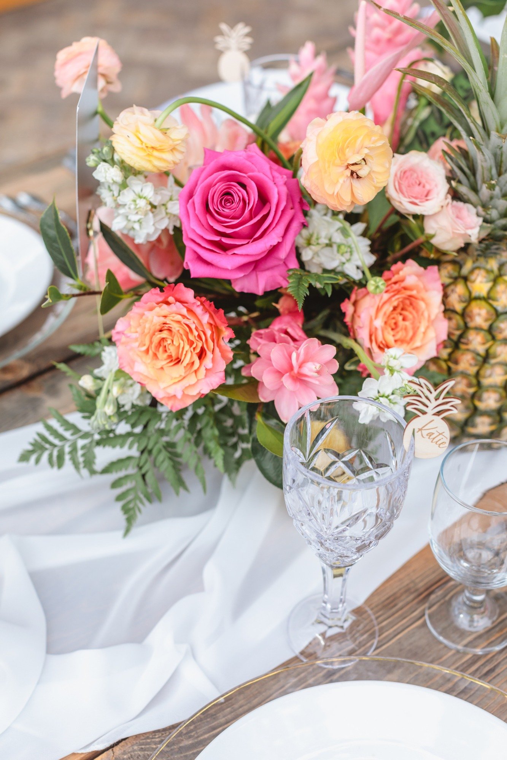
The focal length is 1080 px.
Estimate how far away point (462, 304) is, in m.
0.841
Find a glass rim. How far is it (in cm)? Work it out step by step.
Pixel: (327, 480)
Edge pixels: (283, 434), (412, 457)
Span in the image = sqrt((412 - 283)^2 + (457 - 434)^2) = 131 px
Real span: about 8.0 cm
Depth = focal length * real span / span in the image = 1080 * 8.0 / 131 = 66.0 cm
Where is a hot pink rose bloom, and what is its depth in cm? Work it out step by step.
Pixel: (242, 219)
Edge pixels: (230, 151), (253, 291)
Span in the image = sqrt((253 - 230)^2 + (291 - 151)^2) = 142 px
Real span: about 9.6 cm
Depth = focal length * real span / span in the image = 1080 * 9.6 / 142 = 73.0 cm
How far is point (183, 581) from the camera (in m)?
0.809
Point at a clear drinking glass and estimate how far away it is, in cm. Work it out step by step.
Pixel: (340, 512)
Edge pixels: (329, 656), (352, 396)
Span in the image = sqrt((352 - 329)^2 + (656 - 396)^2) = 261 px
Real span: about 16.9 cm
Depth = focal length * real span / span in the image = 1080 * 16.9 / 261 = 69.9 cm
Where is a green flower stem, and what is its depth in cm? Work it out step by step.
Pixel: (231, 114)
Edge pixels: (174, 102), (291, 167)
Span in the image = sqrt((291 - 174)^2 + (167 - 102)^2) = 134 px
Real span: about 9.5 cm
Depth = focal length * real span / span in the image = 1080 * 9.5 / 134 = 76.6 cm
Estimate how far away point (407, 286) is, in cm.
78.3
